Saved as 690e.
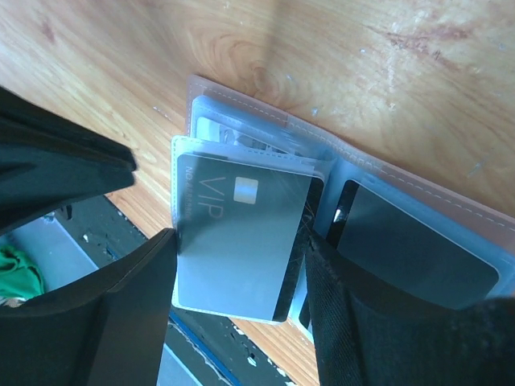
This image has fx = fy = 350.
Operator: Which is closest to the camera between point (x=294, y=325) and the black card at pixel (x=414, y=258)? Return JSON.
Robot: {"value": "black card at pixel (x=414, y=258)"}
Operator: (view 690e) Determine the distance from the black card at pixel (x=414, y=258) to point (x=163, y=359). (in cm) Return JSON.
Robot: {"value_cm": 32.5}
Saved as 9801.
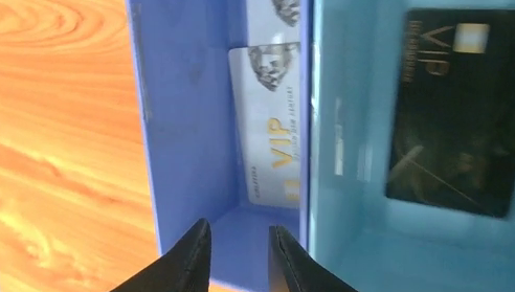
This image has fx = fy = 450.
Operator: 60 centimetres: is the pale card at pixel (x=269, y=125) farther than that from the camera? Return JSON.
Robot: {"value": false}
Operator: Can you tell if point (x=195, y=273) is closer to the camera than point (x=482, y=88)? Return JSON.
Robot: {"value": true}
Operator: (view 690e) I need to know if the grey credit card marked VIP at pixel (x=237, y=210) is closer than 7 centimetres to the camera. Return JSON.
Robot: {"value": false}
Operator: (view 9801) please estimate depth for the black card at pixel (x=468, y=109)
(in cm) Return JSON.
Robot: {"value_cm": 19.2}
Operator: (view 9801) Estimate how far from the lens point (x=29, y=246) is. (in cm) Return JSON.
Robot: {"value_cm": 39.4}
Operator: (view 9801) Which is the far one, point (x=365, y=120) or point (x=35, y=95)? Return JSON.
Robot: {"value": "point (x=35, y=95)"}
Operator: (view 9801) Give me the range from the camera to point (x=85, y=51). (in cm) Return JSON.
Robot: {"value_cm": 29.1}
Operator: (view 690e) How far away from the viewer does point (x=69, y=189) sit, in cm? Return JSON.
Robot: {"value_cm": 13.2}
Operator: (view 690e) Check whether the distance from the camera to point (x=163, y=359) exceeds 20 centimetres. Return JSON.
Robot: {"value": true}
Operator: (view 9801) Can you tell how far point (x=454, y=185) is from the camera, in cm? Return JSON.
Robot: {"value_cm": 20.3}
